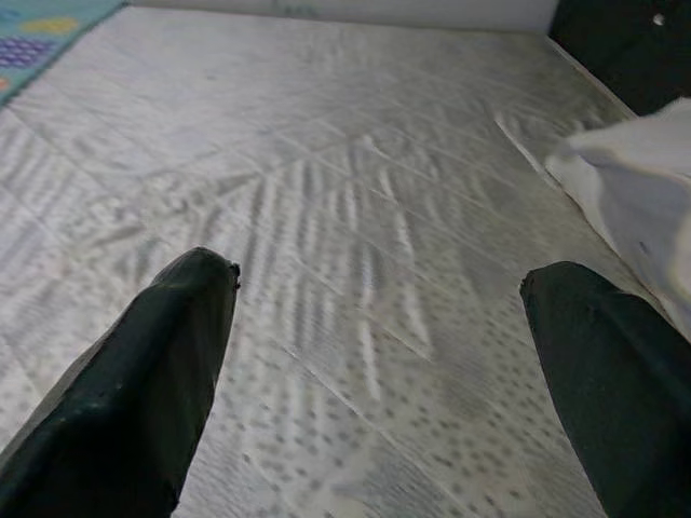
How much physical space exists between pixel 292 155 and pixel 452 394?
46.5cm

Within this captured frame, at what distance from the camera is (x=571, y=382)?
0.084m

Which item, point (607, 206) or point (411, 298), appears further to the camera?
point (607, 206)

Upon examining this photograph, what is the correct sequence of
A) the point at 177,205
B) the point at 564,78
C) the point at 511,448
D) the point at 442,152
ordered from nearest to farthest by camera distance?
the point at 511,448 → the point at 177,205 → the point at 442,152 → the point at 564,78

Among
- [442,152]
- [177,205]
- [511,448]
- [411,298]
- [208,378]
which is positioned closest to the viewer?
[208,378]

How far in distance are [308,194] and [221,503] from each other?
0.424m

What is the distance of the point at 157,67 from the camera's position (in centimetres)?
94.0

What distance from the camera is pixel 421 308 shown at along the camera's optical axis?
521 millimetres

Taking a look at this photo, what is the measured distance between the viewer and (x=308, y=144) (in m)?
0.766

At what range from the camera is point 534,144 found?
0.847 meters

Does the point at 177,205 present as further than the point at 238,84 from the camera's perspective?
No

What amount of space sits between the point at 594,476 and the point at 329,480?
0.338m

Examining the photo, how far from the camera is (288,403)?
0.420 metres

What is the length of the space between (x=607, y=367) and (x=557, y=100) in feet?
3.550

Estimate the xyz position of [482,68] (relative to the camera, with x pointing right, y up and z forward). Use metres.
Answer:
(0.333, 0.460, 1.092)

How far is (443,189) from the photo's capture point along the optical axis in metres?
0.704

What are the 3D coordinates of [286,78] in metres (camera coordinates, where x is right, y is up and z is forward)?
(-0.132, 0.381, 0.954)

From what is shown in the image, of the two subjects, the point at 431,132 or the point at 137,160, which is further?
the point at 431,132

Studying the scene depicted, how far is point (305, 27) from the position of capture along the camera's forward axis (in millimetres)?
1201

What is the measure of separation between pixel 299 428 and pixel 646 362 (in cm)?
37.8

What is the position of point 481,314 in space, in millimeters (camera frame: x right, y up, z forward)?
(158, -72, 523)

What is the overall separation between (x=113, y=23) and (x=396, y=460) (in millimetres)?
1208

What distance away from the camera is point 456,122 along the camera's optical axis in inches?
34.50
